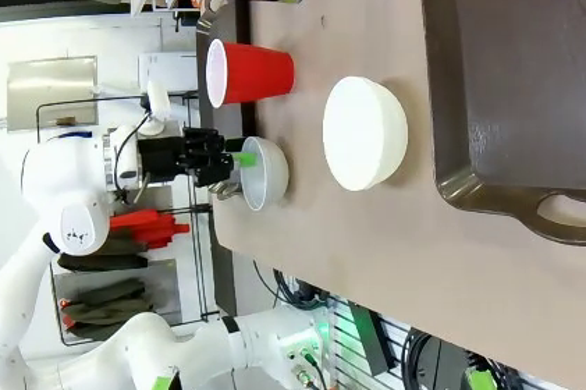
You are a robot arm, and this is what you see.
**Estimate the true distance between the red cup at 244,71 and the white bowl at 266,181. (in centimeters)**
About 16.9cm.

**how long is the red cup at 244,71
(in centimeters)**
I make the red cup at 244,71 about 12.5cm.

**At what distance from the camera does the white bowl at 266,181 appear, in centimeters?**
Depth: 73.7cm.

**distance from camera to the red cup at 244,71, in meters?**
Around 0.643m.

